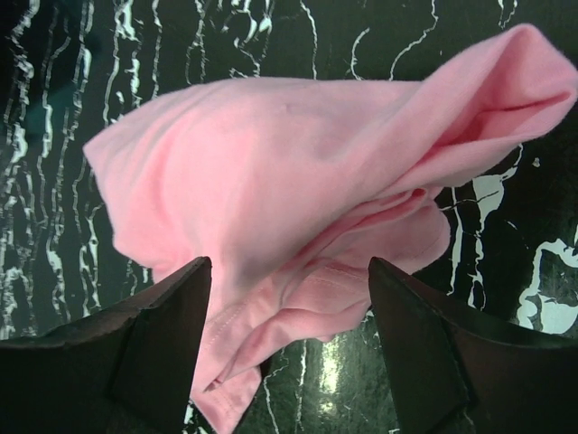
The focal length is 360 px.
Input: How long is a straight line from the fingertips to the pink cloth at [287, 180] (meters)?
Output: 0.037
